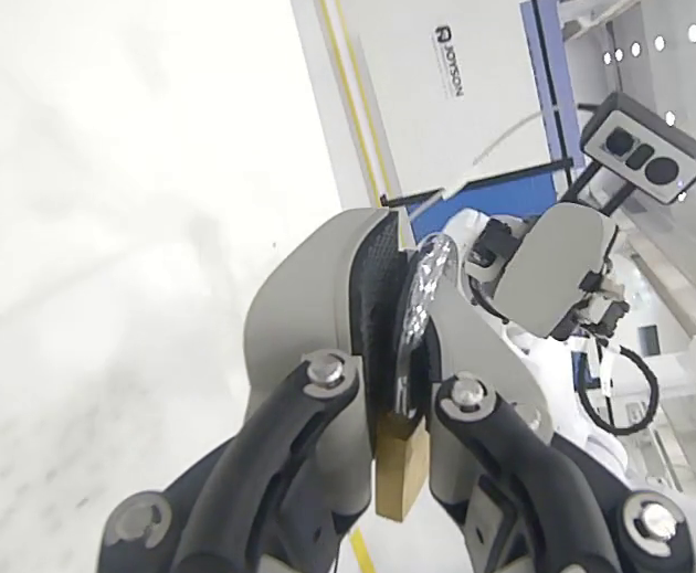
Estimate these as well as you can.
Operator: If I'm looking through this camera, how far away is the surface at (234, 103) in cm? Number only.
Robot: 49.3
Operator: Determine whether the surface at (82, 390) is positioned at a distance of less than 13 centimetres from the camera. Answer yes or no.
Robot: no
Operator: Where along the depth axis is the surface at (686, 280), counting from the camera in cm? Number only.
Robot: 807.3
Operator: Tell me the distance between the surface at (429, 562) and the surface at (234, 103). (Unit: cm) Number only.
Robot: 329.8
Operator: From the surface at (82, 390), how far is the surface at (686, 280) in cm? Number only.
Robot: 964.5
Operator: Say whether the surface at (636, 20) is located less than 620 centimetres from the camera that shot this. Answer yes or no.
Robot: no
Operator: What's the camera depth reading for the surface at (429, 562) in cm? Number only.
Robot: 317.4
